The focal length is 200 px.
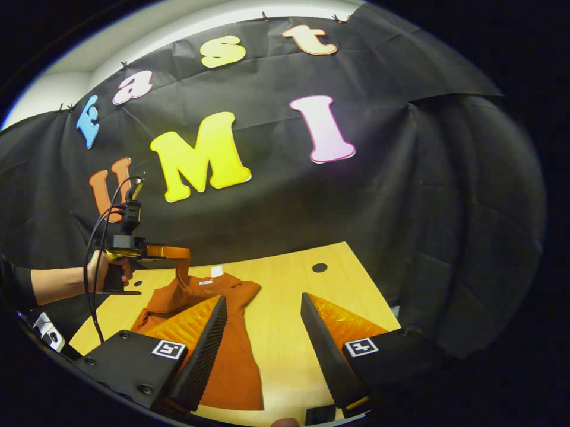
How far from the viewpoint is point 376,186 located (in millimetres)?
716

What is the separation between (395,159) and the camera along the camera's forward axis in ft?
2.24

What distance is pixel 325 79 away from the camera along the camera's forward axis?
1.894ft

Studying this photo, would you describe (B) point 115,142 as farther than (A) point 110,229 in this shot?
No

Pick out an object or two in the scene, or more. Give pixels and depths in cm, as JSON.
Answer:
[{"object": "pale wooden worktop", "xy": [285, 319], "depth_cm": 42.8}, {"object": "rust-orange garment", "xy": [236, 360], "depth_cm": 29.9}]

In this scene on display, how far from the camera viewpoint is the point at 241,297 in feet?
1.73

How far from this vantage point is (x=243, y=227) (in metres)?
0.72

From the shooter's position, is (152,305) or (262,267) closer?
(152,305)

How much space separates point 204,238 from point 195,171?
1.028 feet

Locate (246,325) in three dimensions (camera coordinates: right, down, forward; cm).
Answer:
(-9.5, 34.2, 42.3)

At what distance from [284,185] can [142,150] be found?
615 millimetres

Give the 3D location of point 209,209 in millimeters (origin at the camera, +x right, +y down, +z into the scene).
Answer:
(-285, -18, 681)

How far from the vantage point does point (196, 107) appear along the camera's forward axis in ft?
1.88

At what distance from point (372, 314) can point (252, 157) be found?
0.66m

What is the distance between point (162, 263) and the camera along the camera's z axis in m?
0.79

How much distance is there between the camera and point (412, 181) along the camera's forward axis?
70.4 centimetres

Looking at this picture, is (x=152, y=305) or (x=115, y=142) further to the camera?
(x=115, y=142)

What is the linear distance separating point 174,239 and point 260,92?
771mm
